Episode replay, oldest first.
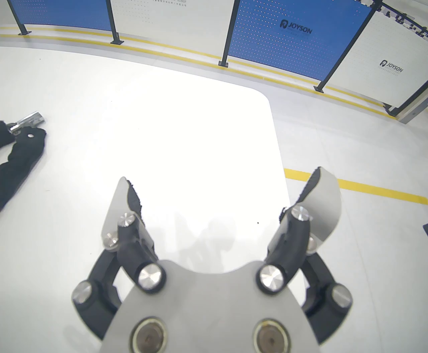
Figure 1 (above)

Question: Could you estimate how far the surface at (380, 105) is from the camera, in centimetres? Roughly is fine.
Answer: 220

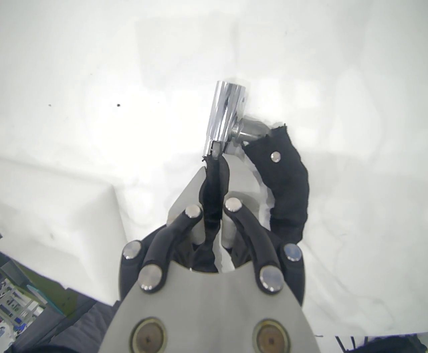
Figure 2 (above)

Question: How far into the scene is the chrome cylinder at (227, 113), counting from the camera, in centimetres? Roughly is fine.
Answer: 10

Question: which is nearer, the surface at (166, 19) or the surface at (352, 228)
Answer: surface at (166, 19)

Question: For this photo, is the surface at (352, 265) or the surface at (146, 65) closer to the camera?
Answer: surface at (146, 65)

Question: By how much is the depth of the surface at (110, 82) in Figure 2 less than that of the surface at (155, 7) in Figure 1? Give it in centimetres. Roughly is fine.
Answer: 152

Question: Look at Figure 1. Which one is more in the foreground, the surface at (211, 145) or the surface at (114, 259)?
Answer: surface at (114, 259)

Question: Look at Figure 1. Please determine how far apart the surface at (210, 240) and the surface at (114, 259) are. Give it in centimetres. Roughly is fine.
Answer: 13

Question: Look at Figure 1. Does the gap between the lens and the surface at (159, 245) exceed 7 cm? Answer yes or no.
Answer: yes

